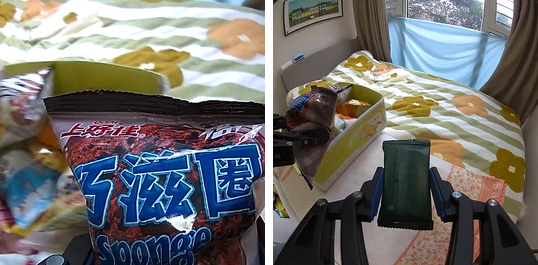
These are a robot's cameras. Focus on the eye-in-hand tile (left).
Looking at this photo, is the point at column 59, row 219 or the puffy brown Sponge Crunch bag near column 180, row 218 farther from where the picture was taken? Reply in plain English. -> In terms of distance to the camera, between the point at column 59, row 219 and the puffy brown Sponge Crunch bag near column 180, row 218 the larger belongs to the point at column 59, row 219.
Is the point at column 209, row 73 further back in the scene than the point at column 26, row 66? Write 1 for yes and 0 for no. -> 1
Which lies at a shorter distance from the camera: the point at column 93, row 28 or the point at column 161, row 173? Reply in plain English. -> When the point at column 93, row 28 and the point at column 161, row 173 are compared by distance to the camera, the closer is the point at column 161, row 173.
